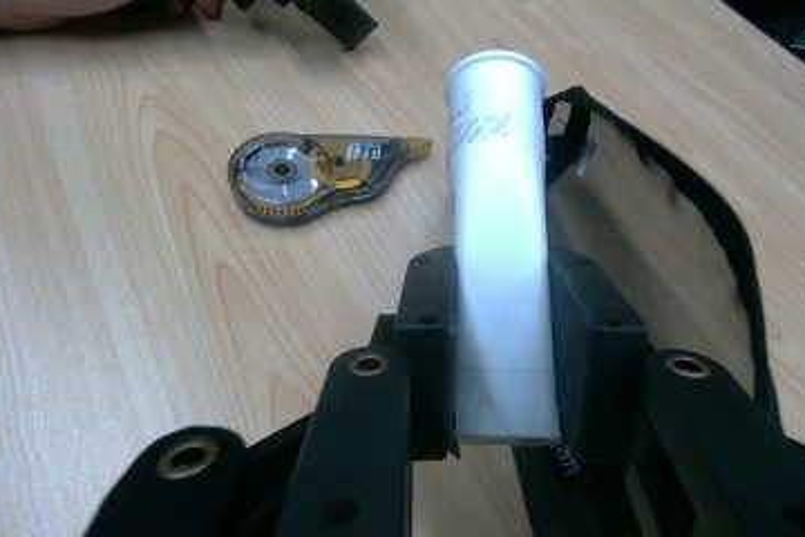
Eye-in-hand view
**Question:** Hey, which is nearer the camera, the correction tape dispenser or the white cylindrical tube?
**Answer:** The white cylindrical tube.

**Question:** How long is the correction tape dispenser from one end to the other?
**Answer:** Roughly 0.074m.

